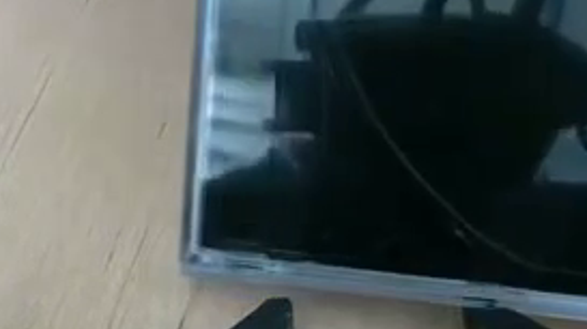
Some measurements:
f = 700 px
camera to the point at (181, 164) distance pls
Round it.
It's about 5 inches away.
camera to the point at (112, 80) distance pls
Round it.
It's about 5 inches away.
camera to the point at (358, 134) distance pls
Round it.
It's about 4 inches away.
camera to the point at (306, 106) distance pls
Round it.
It's about 4 inches away.
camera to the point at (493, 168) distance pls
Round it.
It's about 4 inches away.
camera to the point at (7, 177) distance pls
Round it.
It's about 5 inches away.
